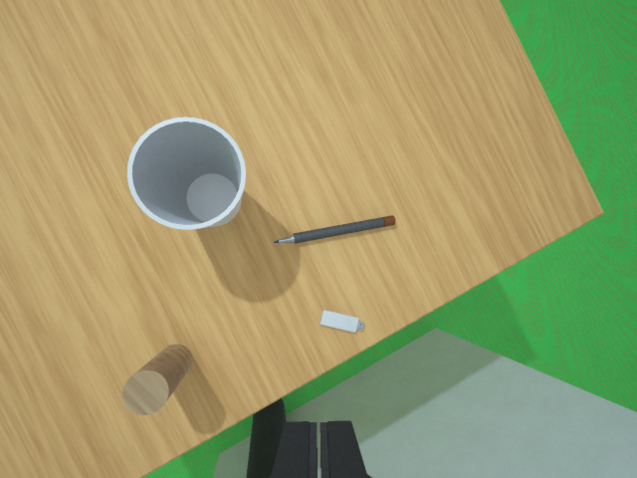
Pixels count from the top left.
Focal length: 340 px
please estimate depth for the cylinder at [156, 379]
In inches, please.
About 9.6 inches.
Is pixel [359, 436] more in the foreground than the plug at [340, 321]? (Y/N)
N.
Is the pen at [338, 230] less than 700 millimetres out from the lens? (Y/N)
Y.
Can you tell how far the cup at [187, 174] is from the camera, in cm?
About 30.6 centimetres.
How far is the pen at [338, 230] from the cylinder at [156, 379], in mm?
About 195 millimetres.
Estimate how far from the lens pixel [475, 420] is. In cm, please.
About 63.2 centimetres.
